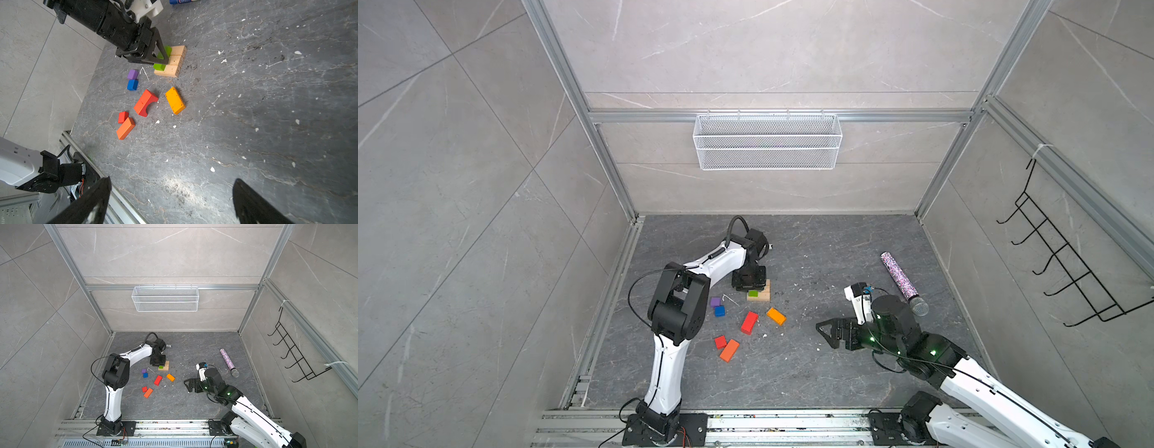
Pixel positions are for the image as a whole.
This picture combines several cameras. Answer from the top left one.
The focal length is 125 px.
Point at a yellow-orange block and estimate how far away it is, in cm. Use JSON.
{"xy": [175, 100], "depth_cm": 28.7}
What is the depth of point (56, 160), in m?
0.366
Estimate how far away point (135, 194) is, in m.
0.298
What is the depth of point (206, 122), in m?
0.250
